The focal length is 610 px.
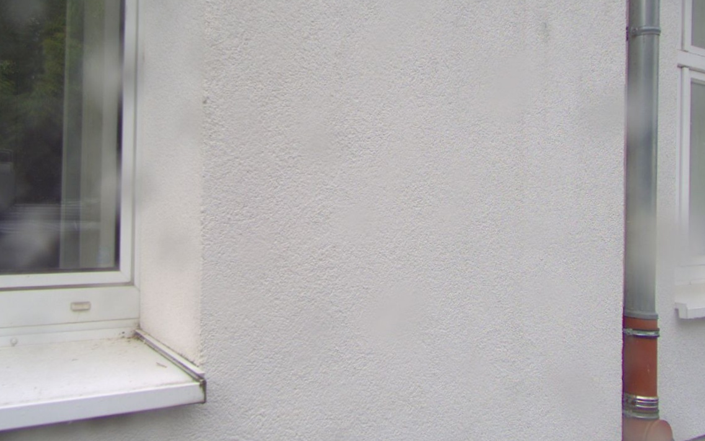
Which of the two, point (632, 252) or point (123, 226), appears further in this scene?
point (632, 252)

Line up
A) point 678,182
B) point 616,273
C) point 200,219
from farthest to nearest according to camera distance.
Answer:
1. point 678,182
2. point 616,273
3. point 200,219

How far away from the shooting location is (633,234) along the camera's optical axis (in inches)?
94.2

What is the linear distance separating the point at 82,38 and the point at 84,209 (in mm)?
557

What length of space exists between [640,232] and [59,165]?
2.19 m

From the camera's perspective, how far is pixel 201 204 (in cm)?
138

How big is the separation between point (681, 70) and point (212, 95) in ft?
9.93

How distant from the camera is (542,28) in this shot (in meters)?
2.02

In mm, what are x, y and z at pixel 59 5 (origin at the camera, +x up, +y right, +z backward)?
(726, -1030, -2000)

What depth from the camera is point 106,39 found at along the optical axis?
1.62m

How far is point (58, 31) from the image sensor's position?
2006 millimetres

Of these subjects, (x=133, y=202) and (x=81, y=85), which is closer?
(x=133, y=202)

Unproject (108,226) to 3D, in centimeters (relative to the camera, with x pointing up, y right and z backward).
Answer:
(-1, -59, -140)

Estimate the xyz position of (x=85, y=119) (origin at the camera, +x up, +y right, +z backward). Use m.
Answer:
(0.32, -0.89, -1.91)

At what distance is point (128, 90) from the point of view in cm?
161

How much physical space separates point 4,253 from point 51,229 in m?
3.77

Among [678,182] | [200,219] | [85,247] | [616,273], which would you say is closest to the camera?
[200,219]

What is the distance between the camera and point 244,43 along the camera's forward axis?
4.70 feet

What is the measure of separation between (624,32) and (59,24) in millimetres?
2016

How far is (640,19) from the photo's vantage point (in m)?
2.33

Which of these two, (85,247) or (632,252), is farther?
(632,252)

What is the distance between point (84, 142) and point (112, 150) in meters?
0.36

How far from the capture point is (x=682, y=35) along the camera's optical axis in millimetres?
4182
